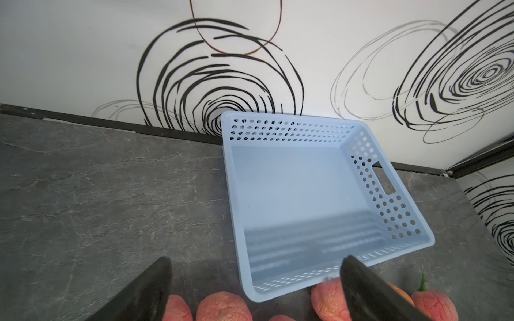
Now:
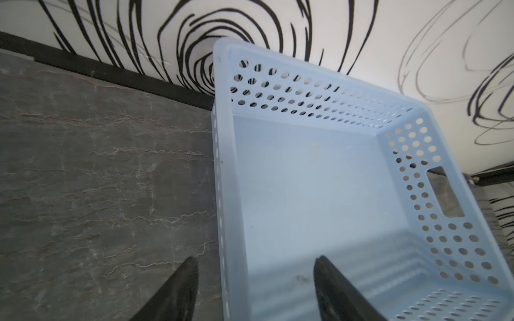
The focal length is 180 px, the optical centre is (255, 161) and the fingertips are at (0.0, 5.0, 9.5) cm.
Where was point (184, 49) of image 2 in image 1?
[206, 115]
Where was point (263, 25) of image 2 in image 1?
[245, 99]
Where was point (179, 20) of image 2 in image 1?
[203, 103]
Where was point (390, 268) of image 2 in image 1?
[351, 234]
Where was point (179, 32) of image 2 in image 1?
[203, 108]
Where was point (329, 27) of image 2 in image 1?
[280, 93]
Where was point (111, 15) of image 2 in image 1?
[171, 106]
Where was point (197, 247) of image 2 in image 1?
[220, 216]
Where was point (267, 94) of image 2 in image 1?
[252, 132]
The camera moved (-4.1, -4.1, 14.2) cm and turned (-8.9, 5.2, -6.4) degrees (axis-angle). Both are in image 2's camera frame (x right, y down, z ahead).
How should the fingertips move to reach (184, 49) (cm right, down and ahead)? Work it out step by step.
Match in image 1: (206, 115)
Lens distortion: small
With the camera's turn undone = (206, 115) rotated by (8.9, -5.2, 6.4) degrees = (192, 75)
Parallax in y = 75 - 49 = 26 px
Pixels from centre = 75 - 161 = -86 px
Depth = (focal length × move down - pixels from centre × move ahead) / parallax = (180 × (-4.1) - (-86) × 14.2) / 26 = (-738 - (-1221.2)) / 26 = 483.2 / 26 = 18.6 cm
Right of the camera ≈ -7.3 cm
Down from the camera ≈ -11.0 cm
Offset = (right, down, depth) - fingertips = (-7.3, -11.0, 18.6) - (0.0, 5.0, 9.5) = (-7.3, -16.0, 9.1) cm
Between the fingers? no
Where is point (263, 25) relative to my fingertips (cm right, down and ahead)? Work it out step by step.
Match in image 1: (245, 99)
Lens distortion: small
With the camera's turn undone = (245, 99) rotated by (8.9, -5.2, 6.4) degrees = (236, 63)
Parallax in y = 63 - 25 = 38 px
Pixels from centre = 63 - 161 = -98 px
Depth = (focal length × move down - pixels from centre × move ahead) / parallax = (180 × (-4.1) - (-98) × 14.2) / 38 = (-738 - (-1391.6)) / 38 = 653.6 / 38 = 17.2 cm
Right of the camera ≈ 0.7 cm
Down from the camera ≈ -12.2 cm
Offset = (right, down, depth) - fingertips = (0.7, -12.2, 17.2) - (0.0, 5.0, 9.5) = (0.7, -17.2, 7.7) cm
Between the fingers? no
